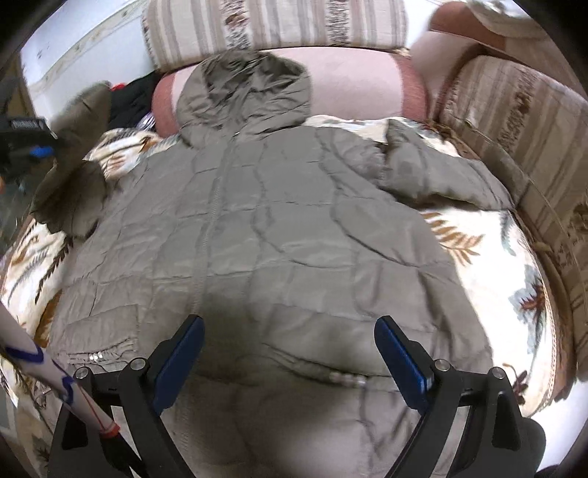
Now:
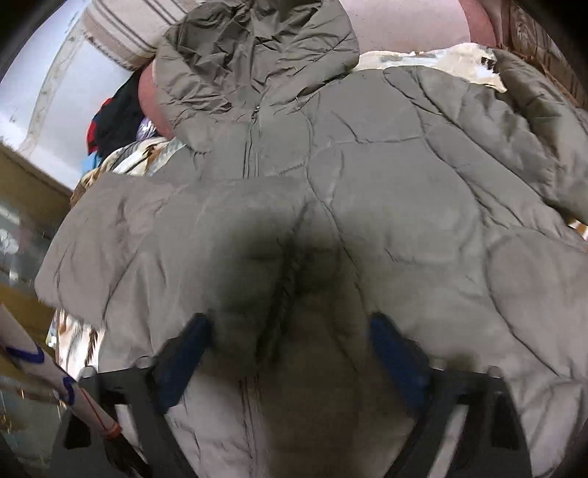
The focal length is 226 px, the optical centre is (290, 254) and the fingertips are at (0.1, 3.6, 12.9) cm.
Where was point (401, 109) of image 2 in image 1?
[313, 148]
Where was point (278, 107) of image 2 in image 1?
[249, 135]
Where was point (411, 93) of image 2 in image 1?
[325, 141]
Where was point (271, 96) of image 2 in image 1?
[248, 128]
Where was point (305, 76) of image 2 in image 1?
[271, 122]
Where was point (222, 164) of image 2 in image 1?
[208, 158]
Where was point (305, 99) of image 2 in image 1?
[266, 134]
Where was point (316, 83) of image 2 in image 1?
[275, 127]
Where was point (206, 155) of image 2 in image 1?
[199, 151]
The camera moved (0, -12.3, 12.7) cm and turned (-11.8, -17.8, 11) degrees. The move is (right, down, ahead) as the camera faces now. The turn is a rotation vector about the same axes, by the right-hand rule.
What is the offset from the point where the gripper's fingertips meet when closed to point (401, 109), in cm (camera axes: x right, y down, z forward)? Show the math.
In image 1: (313, 148)
Lens distortion: too large to triangulate
Estimated depth ≈ 14.5 cm
Right of the camera ≈ 9.4 cm
Down from the camera ≈ -12.2 cm
From the fingertips = (right, down, depth) - fingertips = (9.4, -12.2, 14.5) - (0.1, 3.6, 12.9) = (9.3, -15.8, 1.6) cm
If I closed now, would that point be between the fingertips? no
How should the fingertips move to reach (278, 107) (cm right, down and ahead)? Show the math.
In image 1: (249, 135)
Lens distortion: too large to triangulate
Estimated depth ≈ 19.4 cm
Right of the camera ≈ -1.2 cm
Down from the camera ≈ -14.8 cm
From the fingertips = (right, down, depth) - fingertips = (-1.2, -14.8, 19.4) - (0.1, 3.6, 12.9) = (-1.3, -18.4, 6.5) cm
If I closed now, would that point be between the fingertips? no
